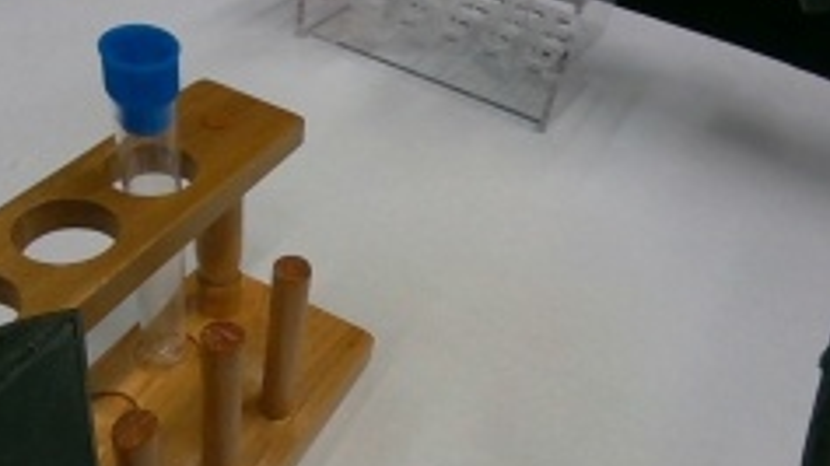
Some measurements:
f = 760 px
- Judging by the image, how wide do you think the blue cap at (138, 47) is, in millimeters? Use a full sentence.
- To fit around the blue cap at (138, 47), the fingers should spread 14mm.
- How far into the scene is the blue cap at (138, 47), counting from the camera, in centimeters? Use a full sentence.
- The distance between the lens and the blue cap at (138, 47) is 15.7cm.
